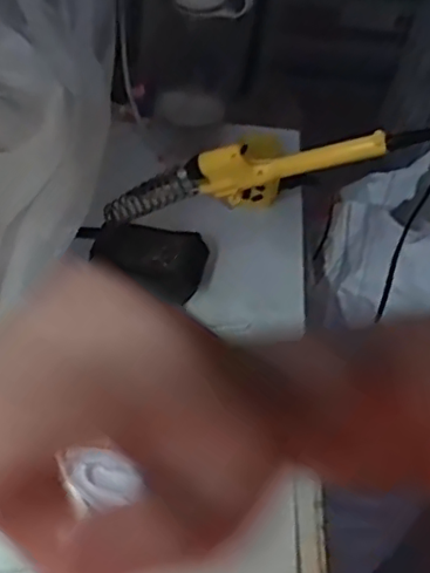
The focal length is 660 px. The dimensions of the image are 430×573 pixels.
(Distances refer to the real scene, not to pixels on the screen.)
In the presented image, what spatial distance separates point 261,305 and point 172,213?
136mm

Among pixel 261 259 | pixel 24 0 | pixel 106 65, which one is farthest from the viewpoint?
pixel 261 259

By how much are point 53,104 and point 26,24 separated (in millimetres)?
48

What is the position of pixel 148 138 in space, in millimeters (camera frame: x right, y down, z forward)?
(-84, -175, 821)

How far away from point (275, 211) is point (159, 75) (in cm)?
27.2

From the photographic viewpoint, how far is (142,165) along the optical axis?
0.819m

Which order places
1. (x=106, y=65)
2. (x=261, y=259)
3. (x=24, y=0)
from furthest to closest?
(x=261, y=259)
(x=106, y=65)
(x=24, y=0)

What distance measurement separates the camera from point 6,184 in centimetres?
42.8

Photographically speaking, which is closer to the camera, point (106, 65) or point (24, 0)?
point (24, 0)

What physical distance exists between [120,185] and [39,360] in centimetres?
37.2

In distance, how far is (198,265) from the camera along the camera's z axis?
648 millimetres

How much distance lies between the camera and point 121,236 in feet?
2.144

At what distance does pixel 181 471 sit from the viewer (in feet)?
0.517

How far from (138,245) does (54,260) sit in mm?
170

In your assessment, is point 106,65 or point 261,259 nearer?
point 106,65

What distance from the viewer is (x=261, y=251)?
2.318ft

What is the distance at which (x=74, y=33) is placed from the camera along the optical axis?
402mm

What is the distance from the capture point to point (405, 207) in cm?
85.8

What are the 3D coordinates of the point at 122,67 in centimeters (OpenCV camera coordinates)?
(-11.8, -26.5, 84.5)

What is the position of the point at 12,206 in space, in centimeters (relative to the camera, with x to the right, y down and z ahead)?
(-13.8, -5.4, 44.4)

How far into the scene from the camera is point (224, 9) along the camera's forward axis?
0.714 m

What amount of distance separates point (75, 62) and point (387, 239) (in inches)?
18.39
